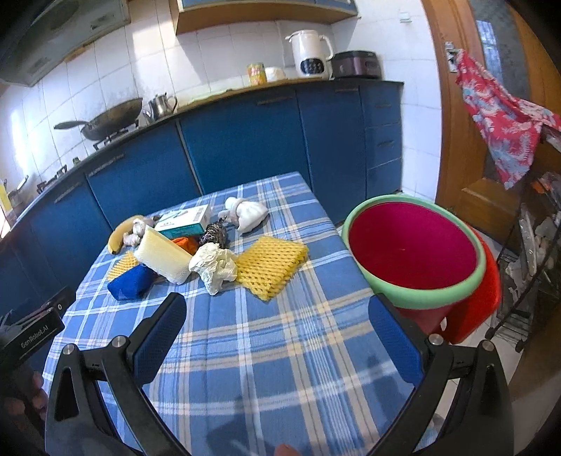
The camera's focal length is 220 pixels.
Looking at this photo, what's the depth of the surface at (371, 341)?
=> It's 16.5 cm away.
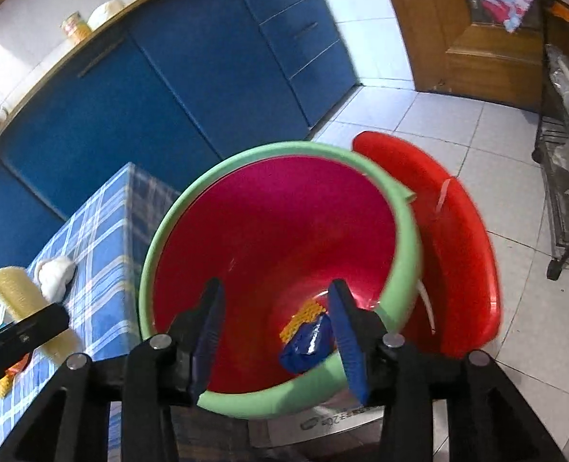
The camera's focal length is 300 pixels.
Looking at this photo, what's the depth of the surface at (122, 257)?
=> It's 27.2 cm away.
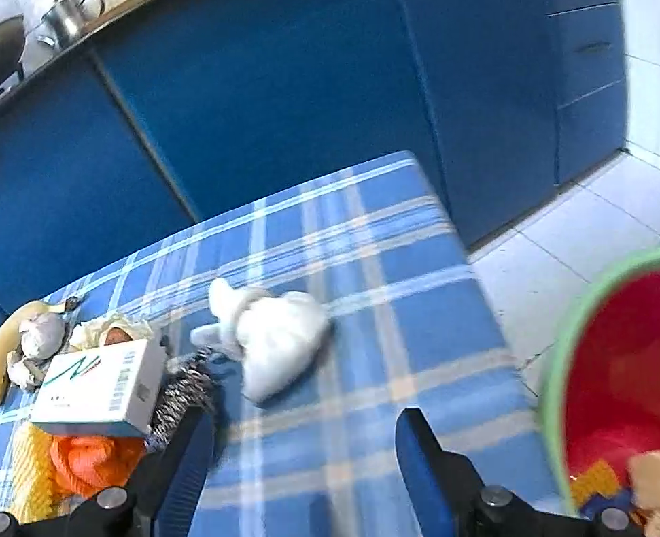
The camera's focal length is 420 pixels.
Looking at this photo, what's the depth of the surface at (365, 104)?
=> It's 67.6 cm away.
